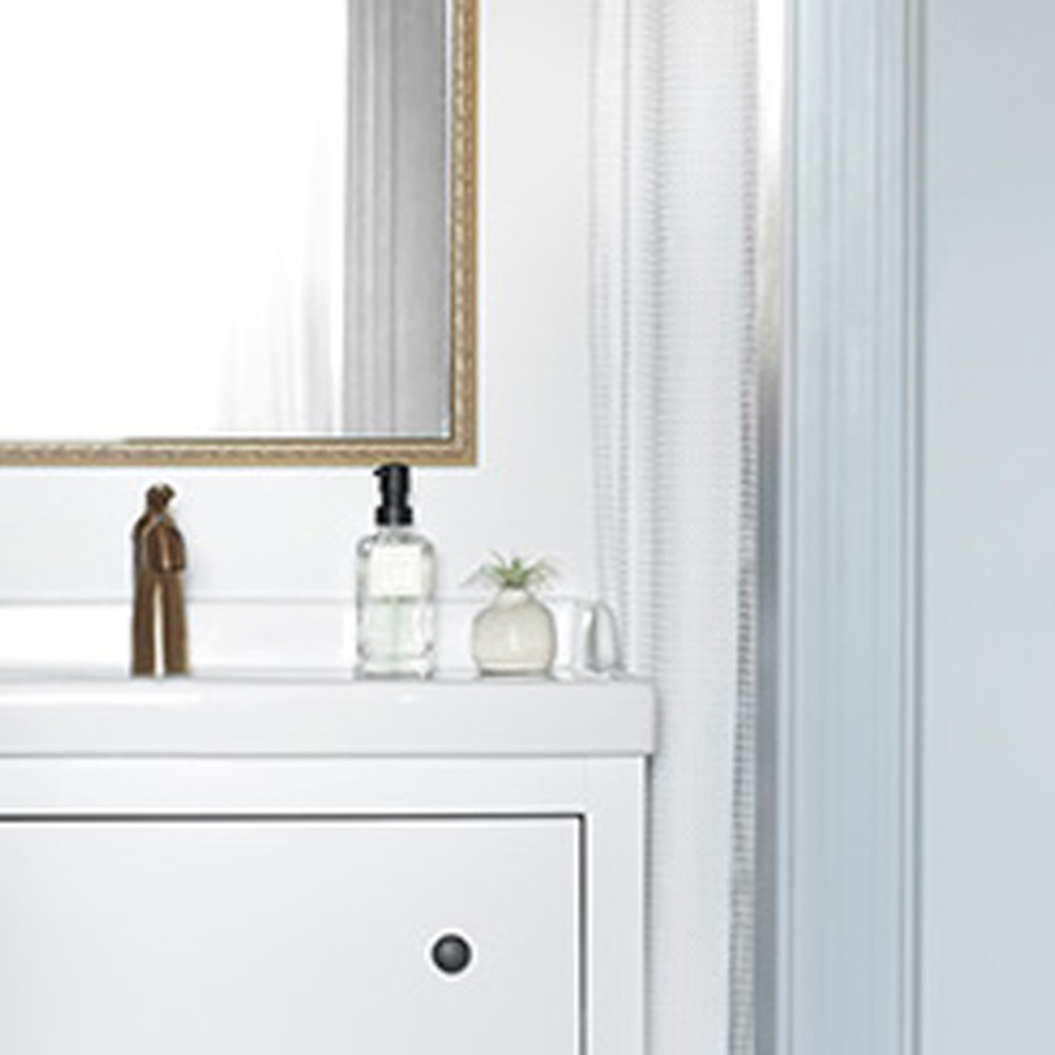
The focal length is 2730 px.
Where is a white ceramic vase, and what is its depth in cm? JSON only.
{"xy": [514, 635], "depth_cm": 226.4}
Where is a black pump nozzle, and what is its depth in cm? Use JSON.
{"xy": [395, 496], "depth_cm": 228.7}
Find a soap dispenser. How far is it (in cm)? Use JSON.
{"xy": [395, 586], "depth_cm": 230.4}
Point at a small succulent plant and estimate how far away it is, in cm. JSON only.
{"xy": [514, 572], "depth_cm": 228.7}
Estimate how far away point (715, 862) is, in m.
2.044
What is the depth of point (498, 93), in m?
2.429
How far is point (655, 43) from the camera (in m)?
2.123
